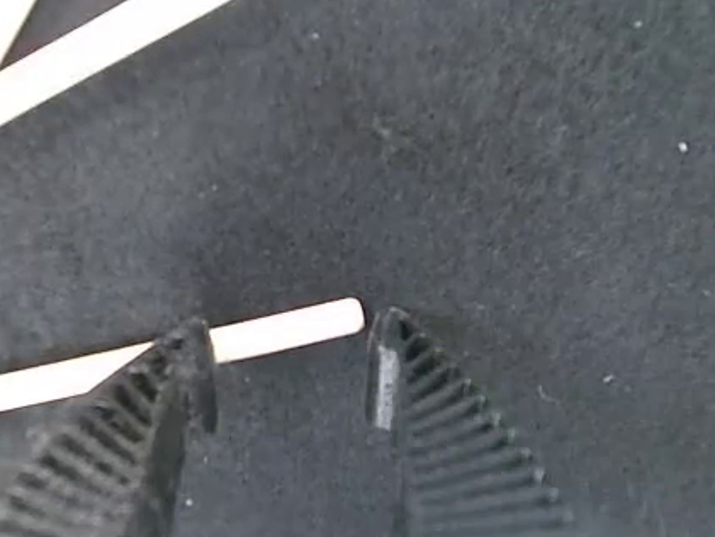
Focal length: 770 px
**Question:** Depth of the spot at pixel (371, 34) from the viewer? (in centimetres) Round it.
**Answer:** 13 centimetres.

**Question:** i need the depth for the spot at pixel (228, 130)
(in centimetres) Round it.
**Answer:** The spot at pixel (228, 130) sits about 13 centimetres away.

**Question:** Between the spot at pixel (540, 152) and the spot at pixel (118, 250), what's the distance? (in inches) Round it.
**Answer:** The distance is about 3 inches.

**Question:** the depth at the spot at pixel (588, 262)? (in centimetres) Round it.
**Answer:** Its depth is about 15 centimetres.

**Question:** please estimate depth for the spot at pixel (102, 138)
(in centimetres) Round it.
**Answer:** Maybe 13 centimetres.

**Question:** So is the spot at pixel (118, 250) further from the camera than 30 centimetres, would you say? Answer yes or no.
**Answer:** No.

